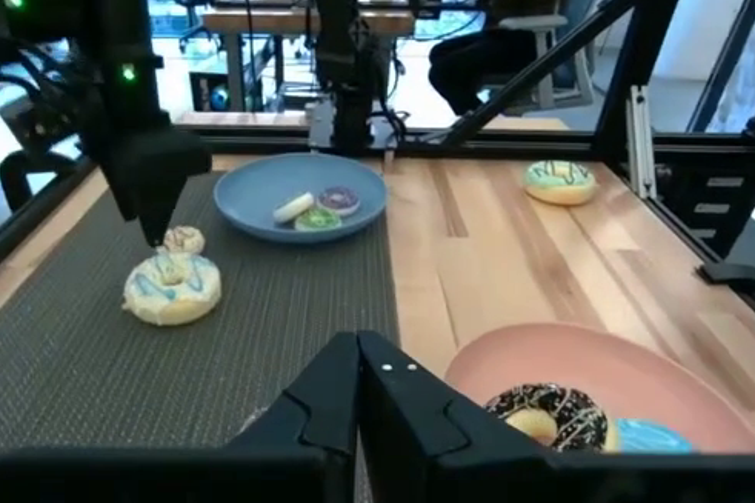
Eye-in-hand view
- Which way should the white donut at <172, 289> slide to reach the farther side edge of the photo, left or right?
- Right.
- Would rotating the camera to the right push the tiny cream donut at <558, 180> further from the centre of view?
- No.
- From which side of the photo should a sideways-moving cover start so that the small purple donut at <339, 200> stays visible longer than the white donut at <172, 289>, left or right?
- Left.
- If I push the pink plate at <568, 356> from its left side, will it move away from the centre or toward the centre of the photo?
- Away from the centre.
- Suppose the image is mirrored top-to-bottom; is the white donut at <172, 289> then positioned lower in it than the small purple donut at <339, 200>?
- No.
